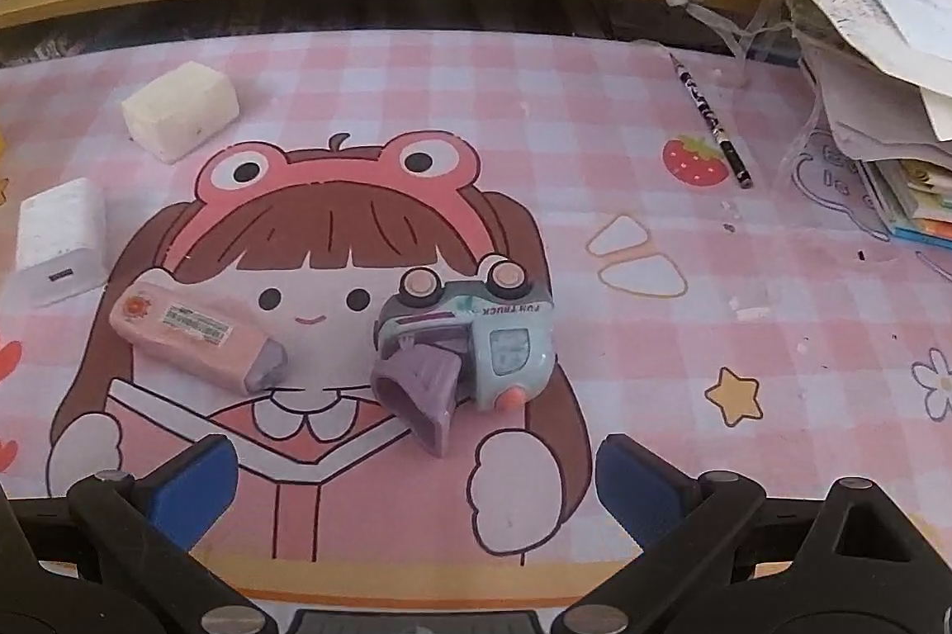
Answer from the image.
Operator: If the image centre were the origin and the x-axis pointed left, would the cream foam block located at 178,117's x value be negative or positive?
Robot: Positive.
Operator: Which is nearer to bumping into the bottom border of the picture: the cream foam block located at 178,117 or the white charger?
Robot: The white charger.
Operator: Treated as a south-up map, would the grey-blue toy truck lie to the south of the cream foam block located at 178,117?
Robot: No.
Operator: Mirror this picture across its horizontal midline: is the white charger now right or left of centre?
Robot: Left.
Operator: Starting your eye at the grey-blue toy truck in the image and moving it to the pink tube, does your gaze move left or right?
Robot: Left.
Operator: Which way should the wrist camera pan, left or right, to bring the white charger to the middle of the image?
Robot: Left.
